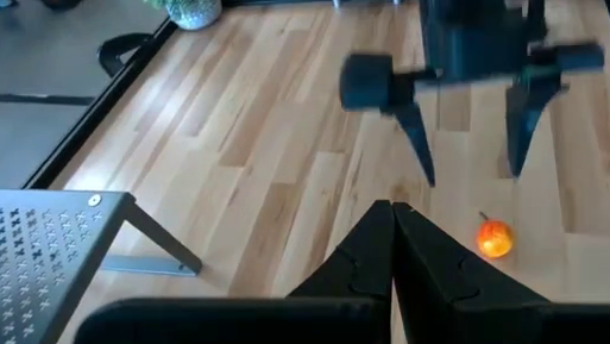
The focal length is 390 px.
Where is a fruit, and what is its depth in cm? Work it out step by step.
Position in the image: (494, 239)
Edges: (476, 233), (513, 240)
Size in pixels = √((513 - 476)² + (240 - 233)²) = 38 px
Physical size ≈ 3.2 cm
Distance = focal length · physical size / size in pixels = 390 · 3.2 / 38 = 32.8 cm
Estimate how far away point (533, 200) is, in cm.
38.4
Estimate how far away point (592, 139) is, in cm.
41.7
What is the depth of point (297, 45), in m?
0.632
